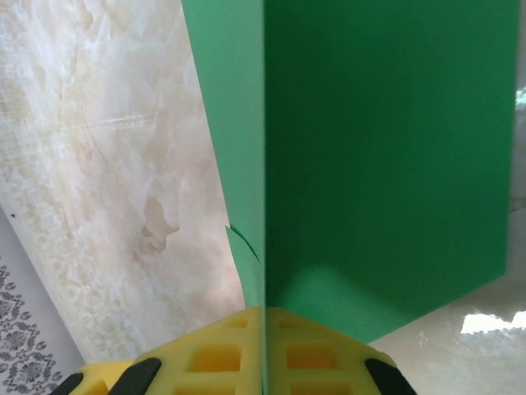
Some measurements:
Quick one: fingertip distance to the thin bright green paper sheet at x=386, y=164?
About 5.5 centimetres straight-line.
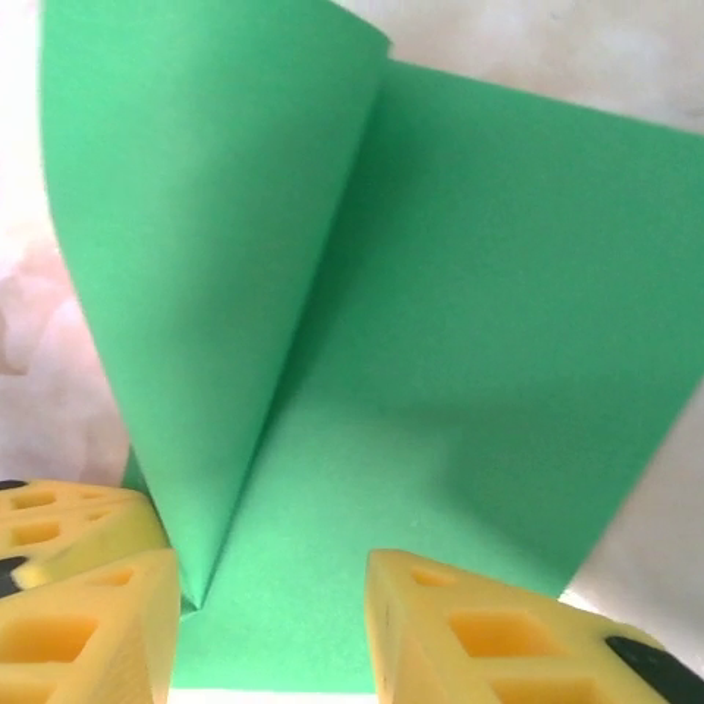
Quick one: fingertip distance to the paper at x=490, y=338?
About 5.4 centimetres straight-line.
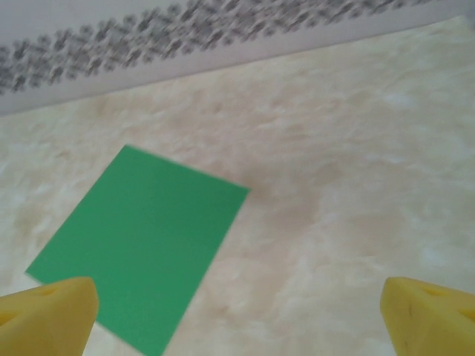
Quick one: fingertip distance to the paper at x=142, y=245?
About 23.9 centimetres straight-line.
